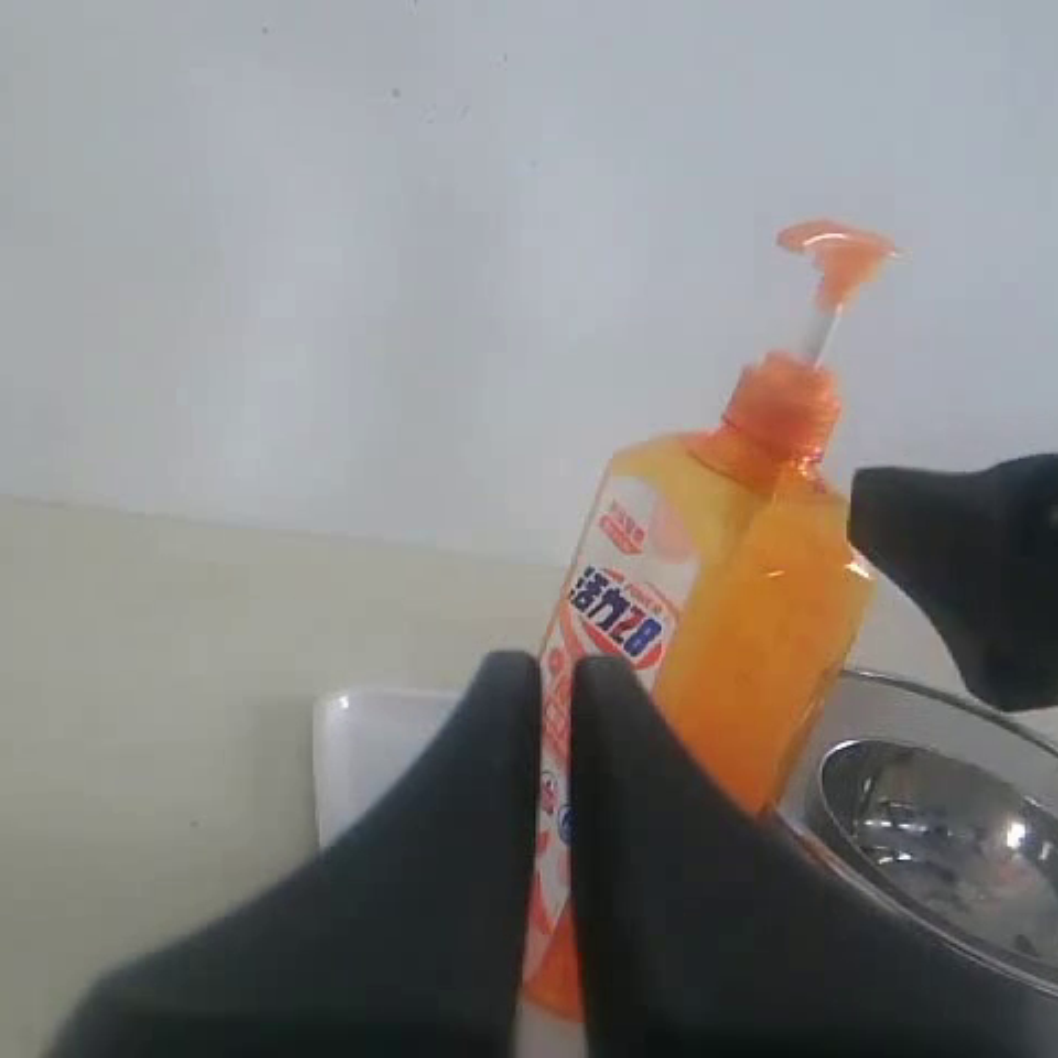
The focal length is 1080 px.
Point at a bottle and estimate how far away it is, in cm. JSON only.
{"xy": [717, 574], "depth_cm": 34.9}
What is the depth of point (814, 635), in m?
0.366
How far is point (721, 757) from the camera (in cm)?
38.3
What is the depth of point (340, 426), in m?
0.720
